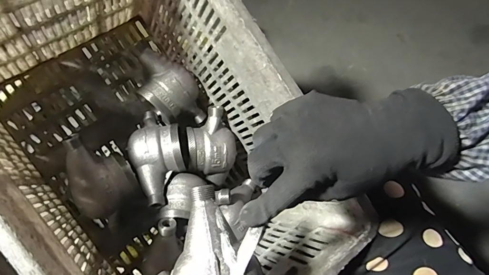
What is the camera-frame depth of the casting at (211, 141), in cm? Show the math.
Opposite edges: (210, 106), (216, 185)
True size across the line of sight: about 13.4 cm
Size in the image = sqrt((216 - 210)^2 + (185 - 106)^2) = 79 px
Focal length: about 340 px
Distance from the camera = focal length * true size / size in the image = 340 * 13.4 / 79 = 57.7 cm
